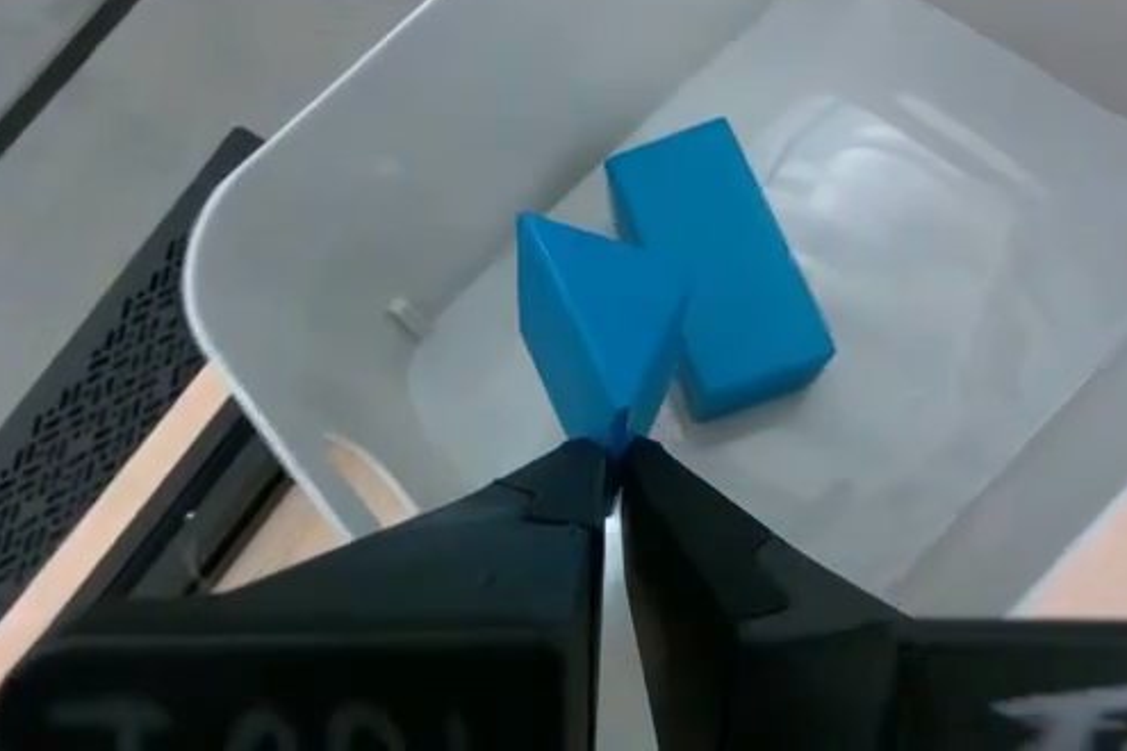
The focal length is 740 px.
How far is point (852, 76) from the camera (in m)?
0.196
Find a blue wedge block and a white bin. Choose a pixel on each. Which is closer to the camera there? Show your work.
Blue wedge block: at (588, 324), depth ≈ 10.1 cm
White bin: at (374, 228), depth ≈ 15.2 cm
Comparison: 10.1 < 15.2
Closer: blue wedge block
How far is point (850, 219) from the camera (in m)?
0.186
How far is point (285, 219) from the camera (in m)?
0.132
